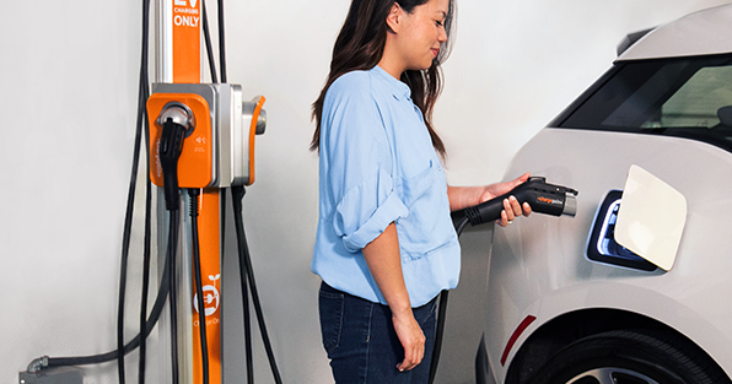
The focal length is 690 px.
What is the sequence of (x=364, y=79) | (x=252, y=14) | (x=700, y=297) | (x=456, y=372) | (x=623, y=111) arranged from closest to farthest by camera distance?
(x=364, y=79) → (x=700, y=297) → (x=623, y=111) → (x=252, y=14) → (x=456, y=372)

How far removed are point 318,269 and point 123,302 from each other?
3.08 feet

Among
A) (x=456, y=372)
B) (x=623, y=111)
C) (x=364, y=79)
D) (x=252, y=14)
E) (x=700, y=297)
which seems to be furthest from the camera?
(x=456, y=372)

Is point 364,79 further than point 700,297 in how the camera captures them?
No

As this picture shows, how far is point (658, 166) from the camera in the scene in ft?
5.92

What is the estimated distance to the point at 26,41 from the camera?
2.04m

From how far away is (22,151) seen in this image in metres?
2.06

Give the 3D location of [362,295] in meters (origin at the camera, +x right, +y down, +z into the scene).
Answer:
(-0.01, 0.21, 1.40)

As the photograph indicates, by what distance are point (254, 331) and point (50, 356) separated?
0.73 meters

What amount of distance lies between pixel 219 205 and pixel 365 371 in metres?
0.60

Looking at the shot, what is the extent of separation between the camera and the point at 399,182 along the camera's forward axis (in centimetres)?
139

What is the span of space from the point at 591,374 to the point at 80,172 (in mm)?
1627

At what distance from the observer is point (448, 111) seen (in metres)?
3.20

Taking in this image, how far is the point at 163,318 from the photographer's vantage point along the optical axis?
2128mm

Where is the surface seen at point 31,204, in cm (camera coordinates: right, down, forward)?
(-101, 4, 209)

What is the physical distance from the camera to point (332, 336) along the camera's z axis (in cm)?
143

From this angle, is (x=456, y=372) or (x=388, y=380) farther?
(x=456, y=372)

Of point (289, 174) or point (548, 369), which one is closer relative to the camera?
point (548, 369)

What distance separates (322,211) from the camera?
146 centimetres

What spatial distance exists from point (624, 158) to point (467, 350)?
1792 mm

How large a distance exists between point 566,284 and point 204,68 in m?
1.32

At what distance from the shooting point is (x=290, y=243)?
268 cm

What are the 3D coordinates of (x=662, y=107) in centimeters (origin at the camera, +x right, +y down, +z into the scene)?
(84, -24, 193)
